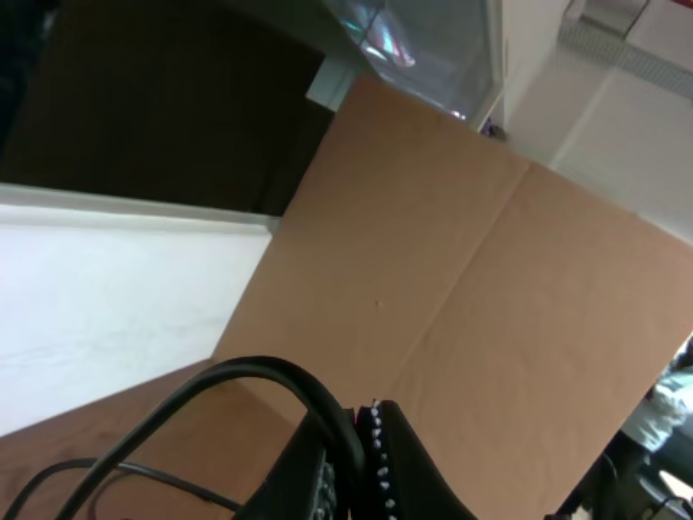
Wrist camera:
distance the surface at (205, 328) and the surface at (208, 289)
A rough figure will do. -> Approximately 14 centimetres.
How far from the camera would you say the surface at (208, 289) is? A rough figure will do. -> I'd estimate 97 centimetres.
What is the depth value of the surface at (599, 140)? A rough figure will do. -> About 334 centimetres from the camera.
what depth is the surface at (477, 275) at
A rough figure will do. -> Roughly 94 centimetres from the viewpoint.
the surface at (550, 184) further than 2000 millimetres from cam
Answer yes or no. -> No
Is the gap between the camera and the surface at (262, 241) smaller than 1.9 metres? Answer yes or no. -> Yes
